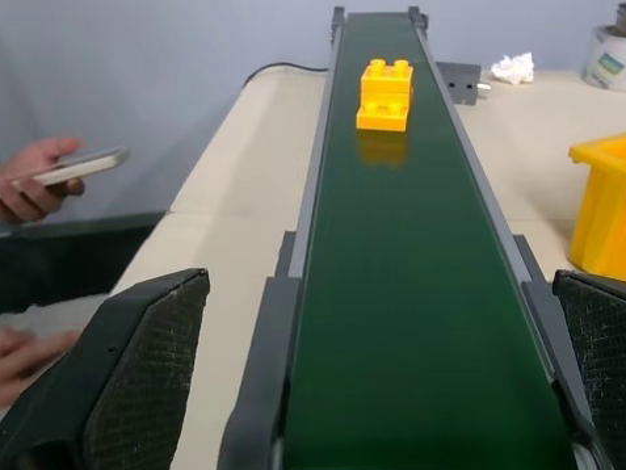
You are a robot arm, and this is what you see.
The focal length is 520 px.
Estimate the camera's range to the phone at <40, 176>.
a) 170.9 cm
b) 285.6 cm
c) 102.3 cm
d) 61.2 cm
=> d) 61.2 cm
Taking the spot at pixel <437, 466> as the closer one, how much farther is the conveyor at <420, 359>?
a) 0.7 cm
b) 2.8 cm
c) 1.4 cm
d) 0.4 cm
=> b) 2.8 cm
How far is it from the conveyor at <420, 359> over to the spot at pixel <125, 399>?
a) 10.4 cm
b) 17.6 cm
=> a) 10.4 cm
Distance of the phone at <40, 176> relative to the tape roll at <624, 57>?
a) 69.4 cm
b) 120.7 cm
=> a) 69.4 cm
